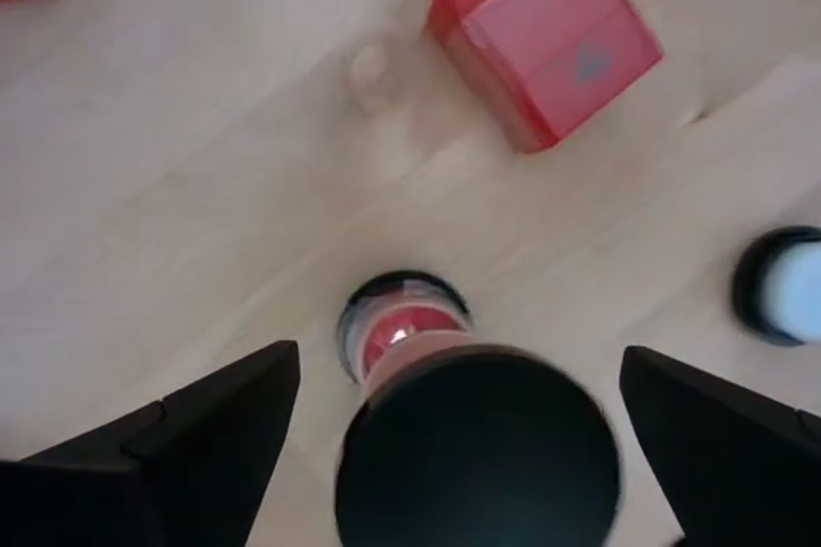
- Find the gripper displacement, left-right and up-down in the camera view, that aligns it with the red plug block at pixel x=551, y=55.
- Right 29 mm, up 67 mm.
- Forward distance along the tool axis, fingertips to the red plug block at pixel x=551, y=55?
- 57 mm.
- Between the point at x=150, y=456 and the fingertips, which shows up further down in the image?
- The point at x=150, y=456.
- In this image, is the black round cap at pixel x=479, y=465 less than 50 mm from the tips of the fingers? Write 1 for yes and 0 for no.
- 1
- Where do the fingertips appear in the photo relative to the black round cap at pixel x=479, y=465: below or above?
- Above.
